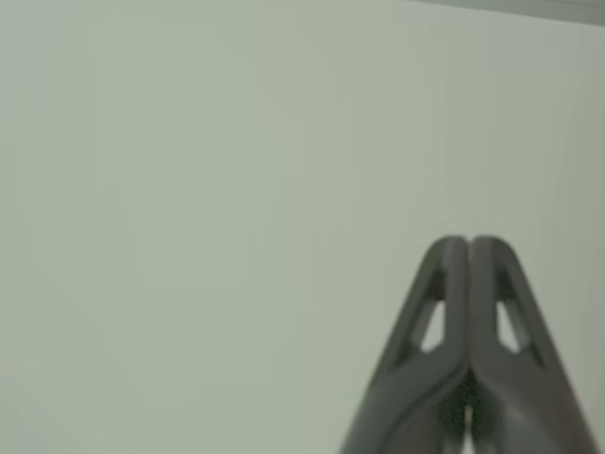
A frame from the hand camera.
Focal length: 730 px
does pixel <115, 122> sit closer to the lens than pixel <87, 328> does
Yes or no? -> yes
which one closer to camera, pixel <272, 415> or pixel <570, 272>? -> That's pixel <570, 272>.
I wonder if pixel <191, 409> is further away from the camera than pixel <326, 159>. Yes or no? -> yes
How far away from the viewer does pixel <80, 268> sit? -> 950 millimetres or so.
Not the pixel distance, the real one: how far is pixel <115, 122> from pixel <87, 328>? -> It's about 321 millimetres.
